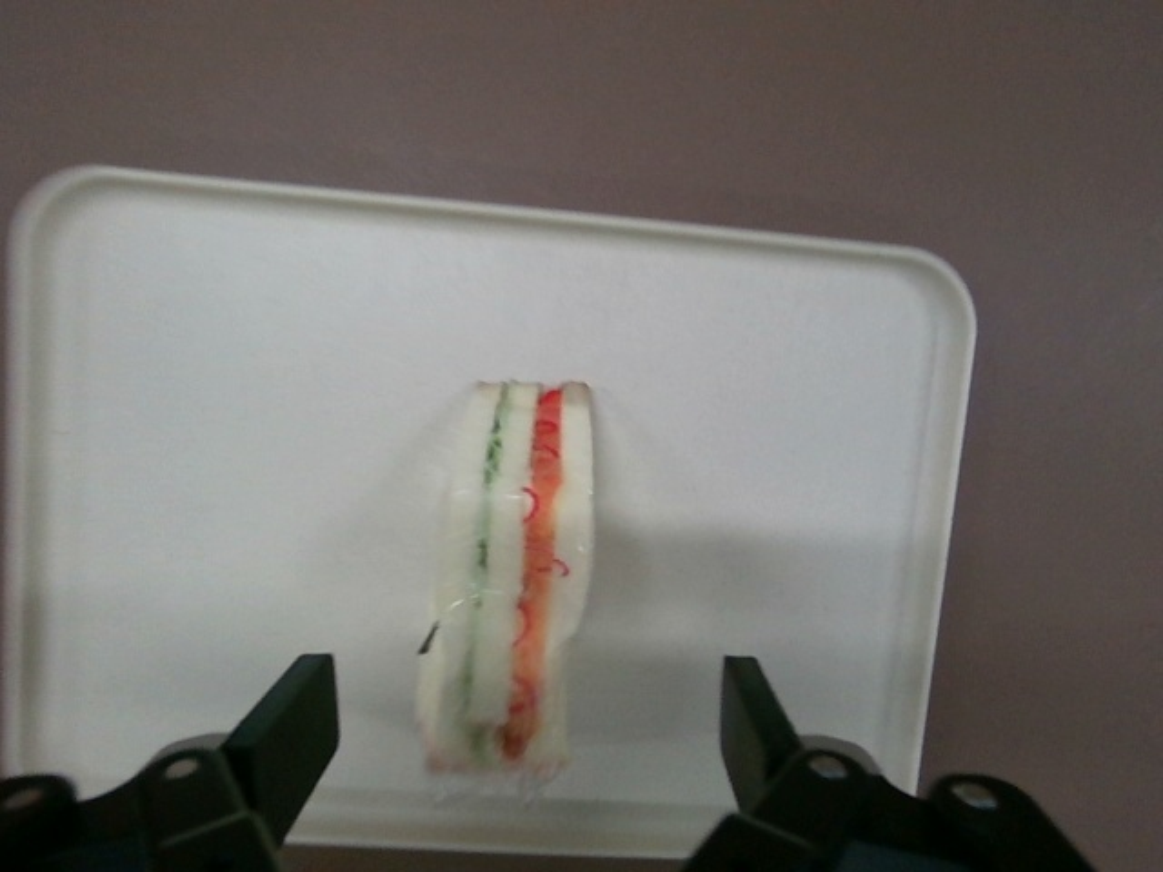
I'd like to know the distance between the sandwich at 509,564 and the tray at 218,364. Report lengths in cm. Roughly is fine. Around 15 cm.
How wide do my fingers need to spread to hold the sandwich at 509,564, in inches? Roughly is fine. The sandwich at 509,564: about 2 in.
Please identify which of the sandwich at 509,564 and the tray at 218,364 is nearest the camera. It's the sandwich.
